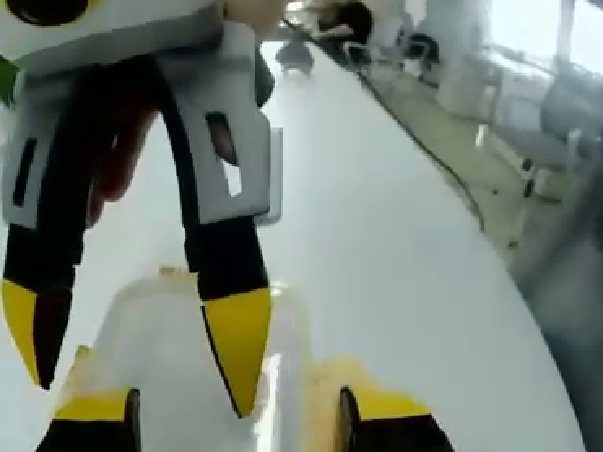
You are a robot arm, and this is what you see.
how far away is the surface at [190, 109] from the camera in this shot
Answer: approx. 10.7 cm
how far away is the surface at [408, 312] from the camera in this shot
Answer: approx. 27.0 cm
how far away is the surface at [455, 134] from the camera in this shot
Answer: approx. 262.7 cm
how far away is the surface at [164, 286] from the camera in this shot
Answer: approx. 26.8 cm
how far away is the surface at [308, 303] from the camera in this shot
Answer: approx. 27.2 cm
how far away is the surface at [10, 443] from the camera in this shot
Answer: approx. 13.2 cm
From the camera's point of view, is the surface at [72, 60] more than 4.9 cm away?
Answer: yes
